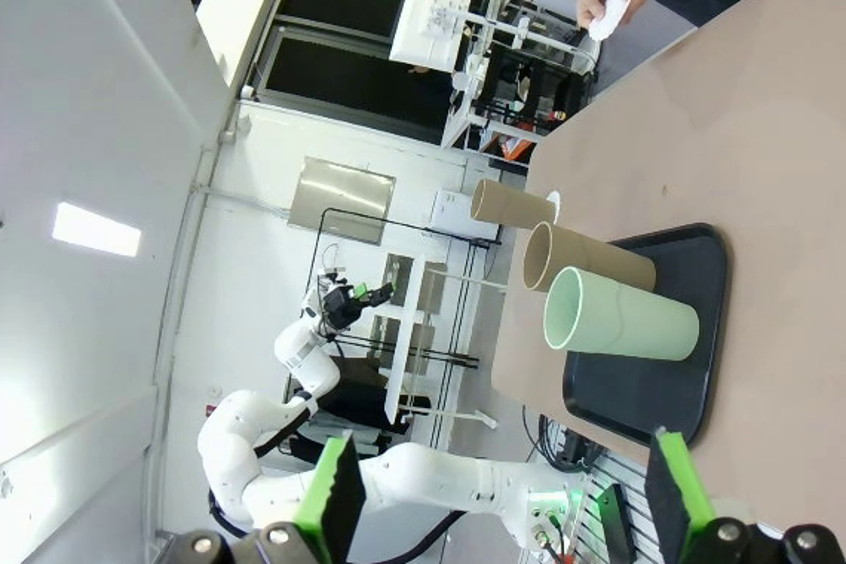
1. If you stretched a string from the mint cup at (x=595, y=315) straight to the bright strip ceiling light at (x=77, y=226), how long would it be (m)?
A string stretched from the mint cup at (x=595, y=315) to the bright strip ceiling light at (x=77, y=226) would measure 2.702 m.
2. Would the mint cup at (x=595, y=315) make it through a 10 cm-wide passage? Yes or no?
Yes
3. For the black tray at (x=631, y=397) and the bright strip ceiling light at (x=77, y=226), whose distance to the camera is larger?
Ranking the black tray at (x=631, y=397) and the bright strip ceiling light at (x=77, y=226) by depth, the farther comes out as the bright strip ceiling light.
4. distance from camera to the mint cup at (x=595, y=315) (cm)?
The mint cup at (x=595, y=315) appears at a camera distance of 51.0 cm.
